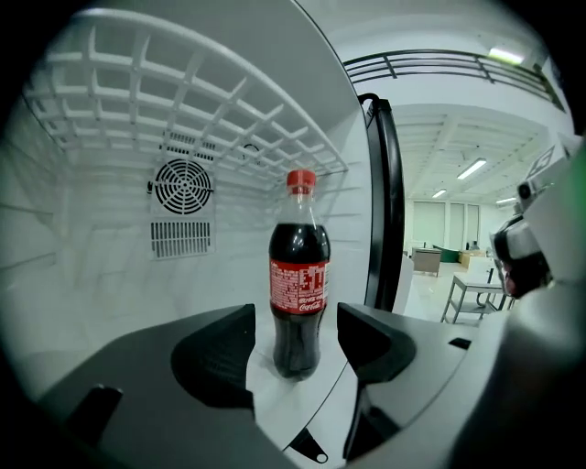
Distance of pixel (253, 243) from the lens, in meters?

0.274

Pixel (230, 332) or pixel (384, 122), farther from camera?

pixel (384, 122)

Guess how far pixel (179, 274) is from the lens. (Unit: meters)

0.167

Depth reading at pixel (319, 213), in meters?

0.231

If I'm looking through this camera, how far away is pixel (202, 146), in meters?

0.178

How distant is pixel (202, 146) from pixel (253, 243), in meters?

0.200

